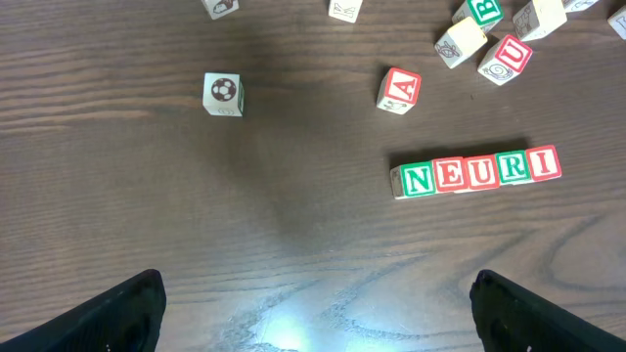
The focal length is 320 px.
The alignment correction needed for the cube at (464,38) in the tool frame is 5.5 inches right and 2.3 inches up.
The approach-axis offset between the TCP and the cube at (464,38) is 10.0 inches.
